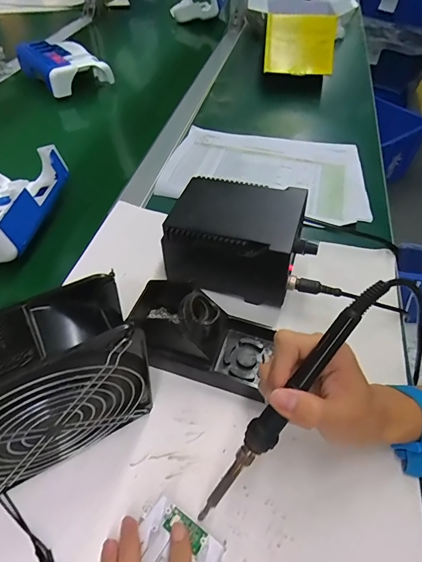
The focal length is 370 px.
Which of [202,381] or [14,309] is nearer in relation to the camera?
[14,309]

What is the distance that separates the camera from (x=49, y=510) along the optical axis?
295 millimetres

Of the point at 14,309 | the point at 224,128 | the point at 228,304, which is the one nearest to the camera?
the point at 14,309

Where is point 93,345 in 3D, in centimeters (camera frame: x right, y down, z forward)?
(-7.1, 3.9, 22.5)

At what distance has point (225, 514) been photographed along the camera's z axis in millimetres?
295

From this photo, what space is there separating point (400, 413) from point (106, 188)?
4.003 ft

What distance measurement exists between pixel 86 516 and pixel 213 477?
10.4cm

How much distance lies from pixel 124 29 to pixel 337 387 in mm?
1667

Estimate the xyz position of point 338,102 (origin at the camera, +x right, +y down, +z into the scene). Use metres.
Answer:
(0.262, -0.367, 0.765)

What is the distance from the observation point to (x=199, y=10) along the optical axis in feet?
3.365

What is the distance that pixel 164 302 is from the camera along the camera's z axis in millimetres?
406

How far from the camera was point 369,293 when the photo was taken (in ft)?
0.808

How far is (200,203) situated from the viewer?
422 millimetres

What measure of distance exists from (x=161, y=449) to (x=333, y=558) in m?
0.153

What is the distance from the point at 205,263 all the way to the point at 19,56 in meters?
0.684

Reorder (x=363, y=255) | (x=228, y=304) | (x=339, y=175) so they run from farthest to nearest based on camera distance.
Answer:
1. (x=339, y=175)
2. (x=363, y=255)
3. (x=228, y=304)

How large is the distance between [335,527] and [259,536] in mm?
59

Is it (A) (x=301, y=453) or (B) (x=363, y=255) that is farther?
(B) (x=363, y=255)

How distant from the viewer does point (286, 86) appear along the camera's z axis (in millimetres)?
782

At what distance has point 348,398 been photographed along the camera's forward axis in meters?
0.266

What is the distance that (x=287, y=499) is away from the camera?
303 mm

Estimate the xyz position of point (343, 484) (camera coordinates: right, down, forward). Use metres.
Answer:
(0.109, 0.168, 0.308)

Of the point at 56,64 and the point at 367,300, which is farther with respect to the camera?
the point at 56,64
